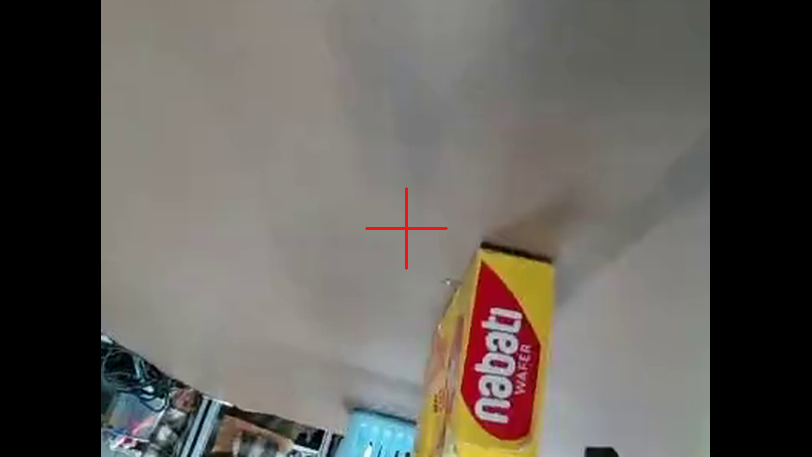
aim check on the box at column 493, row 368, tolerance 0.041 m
Yep
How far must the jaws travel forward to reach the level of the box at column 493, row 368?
Approx. 0.091 m
